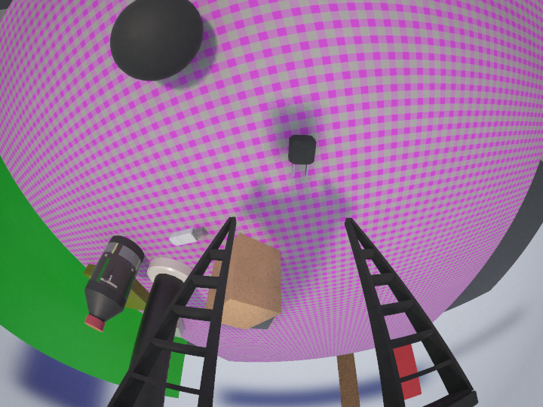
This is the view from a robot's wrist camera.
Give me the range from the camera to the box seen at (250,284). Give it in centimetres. 22.9cm.
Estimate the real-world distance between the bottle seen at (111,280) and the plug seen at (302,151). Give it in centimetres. 29.4cm.
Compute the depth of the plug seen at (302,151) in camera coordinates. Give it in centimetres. 18.2cm.
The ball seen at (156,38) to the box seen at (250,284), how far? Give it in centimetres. 23.4cm.
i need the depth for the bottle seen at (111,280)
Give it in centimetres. 23.5cm.
